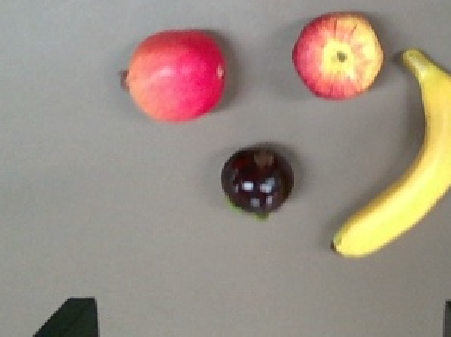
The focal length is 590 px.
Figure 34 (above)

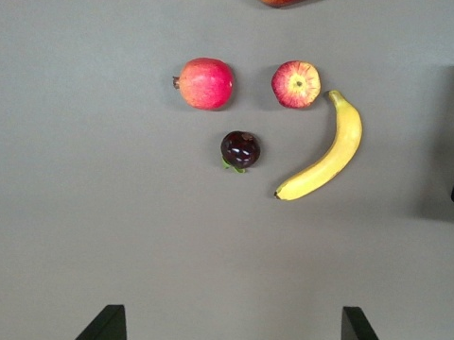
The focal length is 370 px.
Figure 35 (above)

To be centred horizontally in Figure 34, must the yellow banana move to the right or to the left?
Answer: left
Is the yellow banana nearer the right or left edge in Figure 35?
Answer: right
